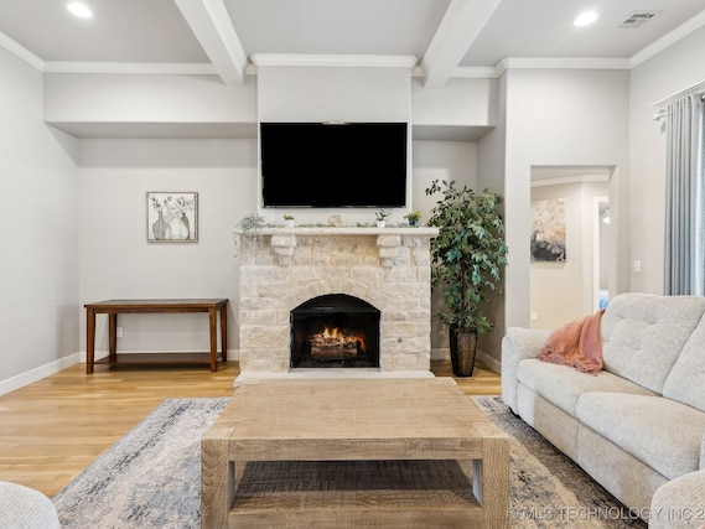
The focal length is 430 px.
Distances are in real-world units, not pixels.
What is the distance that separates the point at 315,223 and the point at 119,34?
7.44 ft

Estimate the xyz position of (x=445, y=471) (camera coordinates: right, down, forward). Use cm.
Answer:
(41, 93, 192)

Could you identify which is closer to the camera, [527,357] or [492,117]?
[527,357]

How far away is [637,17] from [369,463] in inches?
151

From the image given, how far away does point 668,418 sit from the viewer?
6.05 ft

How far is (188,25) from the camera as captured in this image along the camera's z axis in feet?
10.5

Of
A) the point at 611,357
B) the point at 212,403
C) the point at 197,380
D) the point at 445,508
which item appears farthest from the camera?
the point at 197,380

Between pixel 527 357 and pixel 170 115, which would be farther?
pixel 170 115

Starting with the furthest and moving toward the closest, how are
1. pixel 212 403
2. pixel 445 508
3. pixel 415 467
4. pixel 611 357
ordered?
pixel 212 403
pixel 611 357
pixel 415 467
pixel 445 508

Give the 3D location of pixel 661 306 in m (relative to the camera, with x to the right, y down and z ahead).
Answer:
(1.77, 0.24, 2.52)

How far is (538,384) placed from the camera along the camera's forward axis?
8.61ft

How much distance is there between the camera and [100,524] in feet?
5.84

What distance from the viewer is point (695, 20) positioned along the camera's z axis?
340 cm

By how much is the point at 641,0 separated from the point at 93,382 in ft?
17.9

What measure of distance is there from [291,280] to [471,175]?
243 cm

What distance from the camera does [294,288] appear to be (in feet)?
12.9

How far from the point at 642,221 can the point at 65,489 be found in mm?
4754

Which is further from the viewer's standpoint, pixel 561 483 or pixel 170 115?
pixel 170 115

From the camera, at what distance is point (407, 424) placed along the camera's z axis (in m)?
1.83

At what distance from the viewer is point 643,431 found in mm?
1768

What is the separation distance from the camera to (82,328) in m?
4.57

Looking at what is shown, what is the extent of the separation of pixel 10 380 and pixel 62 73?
114 inches

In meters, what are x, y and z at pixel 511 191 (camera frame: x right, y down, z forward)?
(1.52, -0.70, 4.17)
